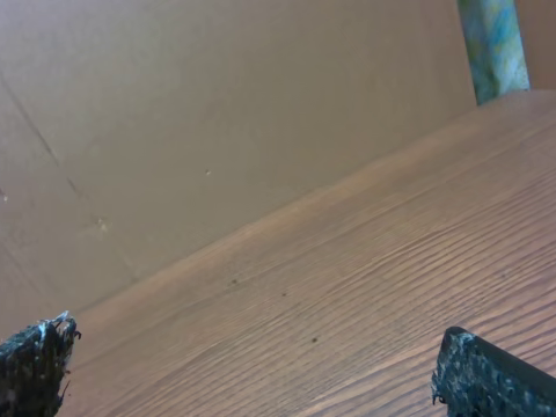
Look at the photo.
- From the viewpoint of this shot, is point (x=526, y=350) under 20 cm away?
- no
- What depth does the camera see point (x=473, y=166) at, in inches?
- 19.9 in
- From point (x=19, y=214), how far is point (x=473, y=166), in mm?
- 664 mm
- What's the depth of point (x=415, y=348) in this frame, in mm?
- 303 mm
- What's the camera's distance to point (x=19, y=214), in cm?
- 56.0 cm
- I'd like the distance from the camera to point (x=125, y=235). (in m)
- 0.605 m
